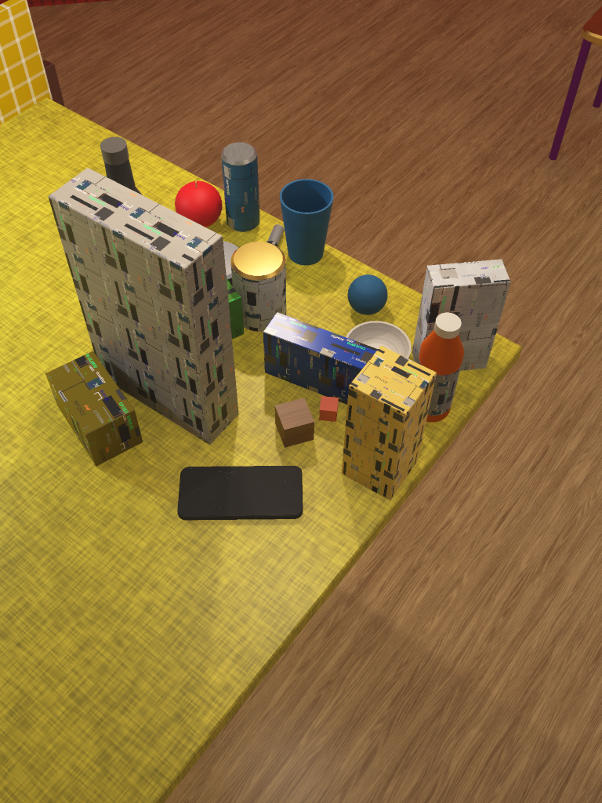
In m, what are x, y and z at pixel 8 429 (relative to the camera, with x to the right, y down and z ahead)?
(-0.380, 0.036, 1.074)

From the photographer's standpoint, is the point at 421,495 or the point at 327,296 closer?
the point at 327,296

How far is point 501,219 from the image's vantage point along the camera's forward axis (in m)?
2.67

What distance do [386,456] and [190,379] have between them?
24.5 centimetres

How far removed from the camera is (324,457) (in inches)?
41.36

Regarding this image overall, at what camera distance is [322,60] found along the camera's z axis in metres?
3.22

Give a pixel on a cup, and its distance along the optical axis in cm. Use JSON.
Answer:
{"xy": [306, 225], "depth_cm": 118.6}

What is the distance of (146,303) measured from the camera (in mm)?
908

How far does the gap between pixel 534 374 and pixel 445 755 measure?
1.05m

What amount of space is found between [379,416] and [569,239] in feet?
6.38

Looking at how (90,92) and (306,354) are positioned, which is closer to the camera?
(306,354)

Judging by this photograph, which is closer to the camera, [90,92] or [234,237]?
[234,237]

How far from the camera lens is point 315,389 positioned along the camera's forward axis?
3.633 feet

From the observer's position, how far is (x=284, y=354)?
108.0 cm

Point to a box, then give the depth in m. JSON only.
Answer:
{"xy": [151, 300], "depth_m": 0.897}

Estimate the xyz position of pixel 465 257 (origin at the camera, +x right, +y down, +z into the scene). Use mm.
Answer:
(507, -444, 2559)

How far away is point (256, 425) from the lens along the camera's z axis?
108.0cm

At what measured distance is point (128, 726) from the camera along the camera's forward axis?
851 millimetres

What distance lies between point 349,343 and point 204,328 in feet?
0.74
